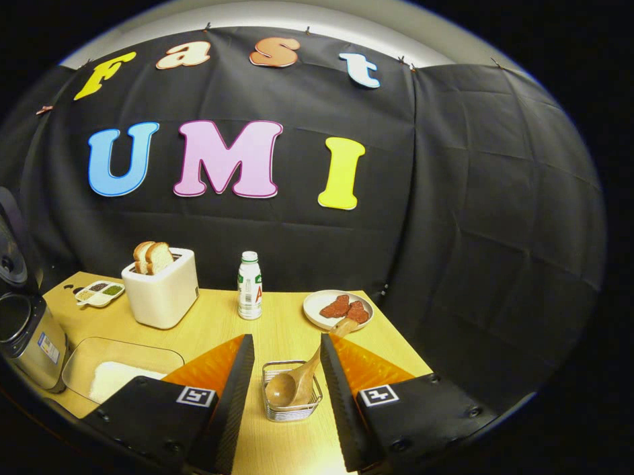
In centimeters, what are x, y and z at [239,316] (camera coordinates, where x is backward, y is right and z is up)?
(-51.4, -20.1, -24.0)

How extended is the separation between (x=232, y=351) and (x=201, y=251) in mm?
669

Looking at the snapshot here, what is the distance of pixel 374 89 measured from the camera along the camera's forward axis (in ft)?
2.44

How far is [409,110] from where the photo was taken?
2.708 ft

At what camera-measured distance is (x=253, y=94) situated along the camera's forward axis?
1.964ft

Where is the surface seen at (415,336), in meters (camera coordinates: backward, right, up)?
(-0.785, 0.451, -0.485)

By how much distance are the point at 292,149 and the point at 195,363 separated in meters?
0.75

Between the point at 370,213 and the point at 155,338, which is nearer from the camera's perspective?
the point at 155,338

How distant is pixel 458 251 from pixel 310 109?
0.83 metres

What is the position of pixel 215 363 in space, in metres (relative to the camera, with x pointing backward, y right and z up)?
(-0.090, -0.053, -0.080)

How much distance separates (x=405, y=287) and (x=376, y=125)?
0.80 meters

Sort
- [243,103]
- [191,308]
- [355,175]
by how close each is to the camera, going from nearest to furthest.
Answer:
[191,308] < [243,103] < [355,175]

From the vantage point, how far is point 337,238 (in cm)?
83.6

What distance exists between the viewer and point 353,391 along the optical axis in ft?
0.23

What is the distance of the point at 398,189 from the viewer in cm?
88.4

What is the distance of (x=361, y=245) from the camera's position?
2.887 feet

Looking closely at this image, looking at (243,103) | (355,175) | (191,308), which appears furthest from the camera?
(355,175)

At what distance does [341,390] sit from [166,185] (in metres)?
0.78

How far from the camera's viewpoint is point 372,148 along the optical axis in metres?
0.80

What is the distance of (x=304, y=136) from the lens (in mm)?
703

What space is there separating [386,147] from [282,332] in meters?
0.87

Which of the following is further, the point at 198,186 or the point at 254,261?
the point at 198,186
